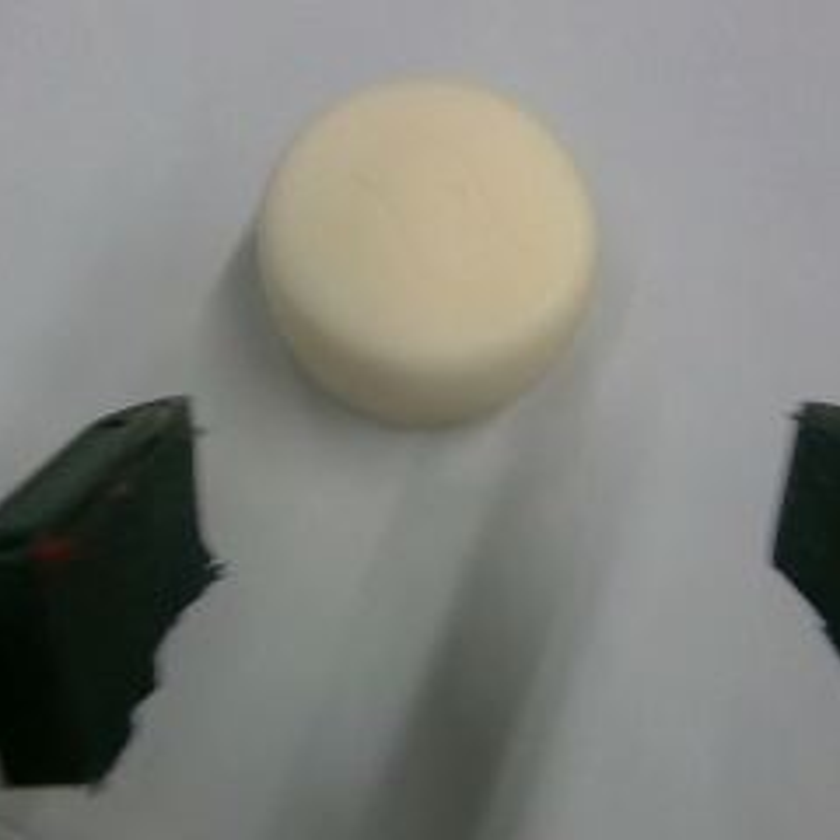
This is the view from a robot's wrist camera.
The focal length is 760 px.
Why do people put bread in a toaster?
To heat it until it turns brown and crisp.
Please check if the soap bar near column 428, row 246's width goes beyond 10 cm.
No.
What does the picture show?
A round, cream-coloured object sits on a plain pale grey surface between two dark gripper fingers.
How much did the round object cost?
I can't tell its price from the photo.
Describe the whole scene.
A smooth, cream-coloured disc with rounded edges rests on a plain light grey surface. Dark gripper fingers with ragged edges come in from the left and right, and the left one has a small red spot. Soft shadows fall across the surface.
